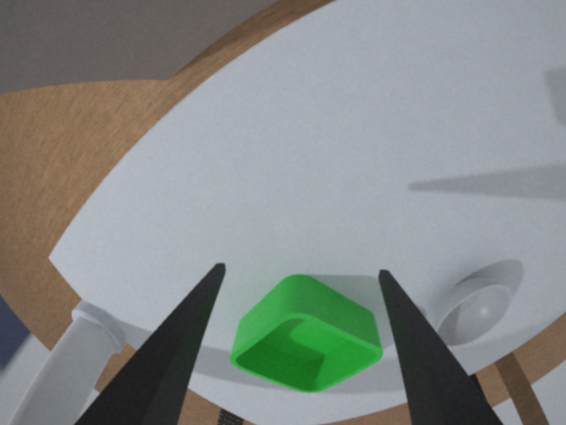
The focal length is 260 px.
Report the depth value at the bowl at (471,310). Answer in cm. roughly 20.6 cm
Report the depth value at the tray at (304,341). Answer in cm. roughly 24.1 cm
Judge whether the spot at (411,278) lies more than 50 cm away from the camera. no
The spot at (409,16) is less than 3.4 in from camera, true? no
